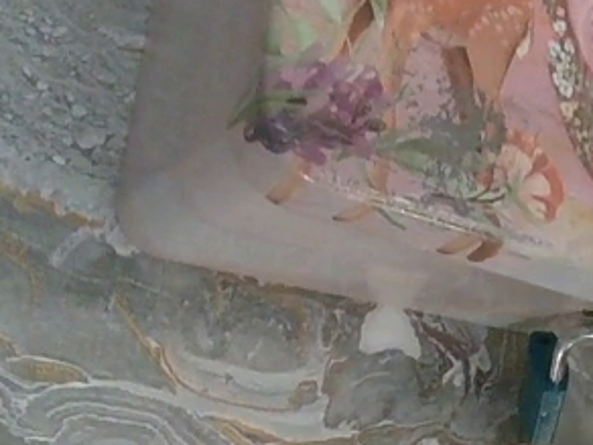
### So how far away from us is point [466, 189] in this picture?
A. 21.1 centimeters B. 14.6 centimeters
B. 14.6 centimeters

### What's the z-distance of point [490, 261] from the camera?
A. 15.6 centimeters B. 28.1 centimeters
A. 15.6 centimeters

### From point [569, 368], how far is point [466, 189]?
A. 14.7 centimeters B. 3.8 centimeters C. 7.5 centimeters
A. 14.7 centimeters

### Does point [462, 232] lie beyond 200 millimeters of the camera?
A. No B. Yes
A. No

